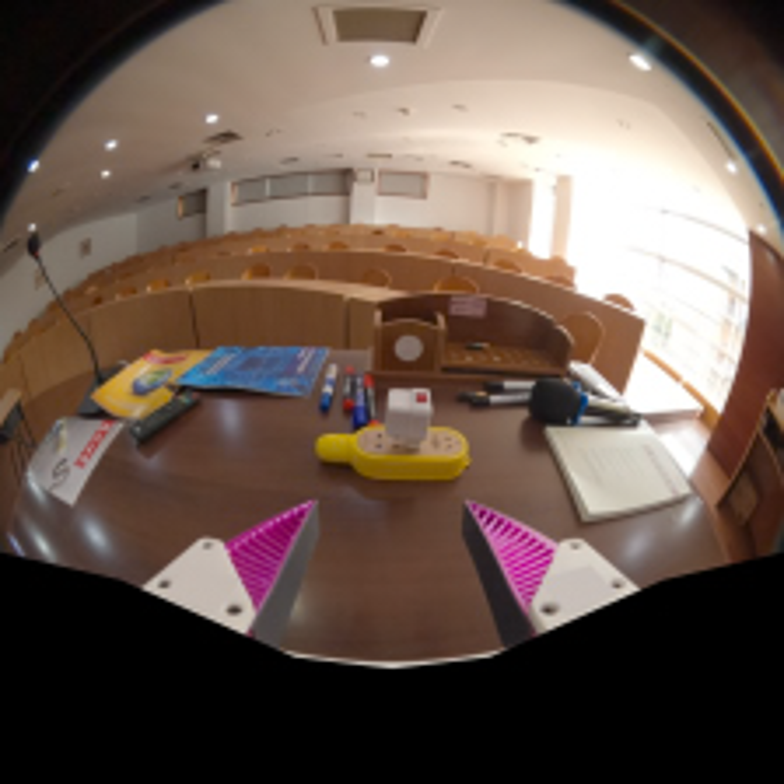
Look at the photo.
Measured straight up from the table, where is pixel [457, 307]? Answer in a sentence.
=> Its height is 0.11 m.
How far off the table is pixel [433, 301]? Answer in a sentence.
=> Its height is 0.12 m.
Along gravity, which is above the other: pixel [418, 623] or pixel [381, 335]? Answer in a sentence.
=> Pixel [381, 335] is higher.
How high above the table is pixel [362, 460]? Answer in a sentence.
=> It's 0.02 m up.
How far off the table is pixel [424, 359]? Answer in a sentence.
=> Its height is 0.04 m.
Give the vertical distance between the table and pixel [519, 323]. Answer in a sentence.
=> It's 0.09 m up.
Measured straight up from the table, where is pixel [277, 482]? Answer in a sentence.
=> It's 0.00 m up.
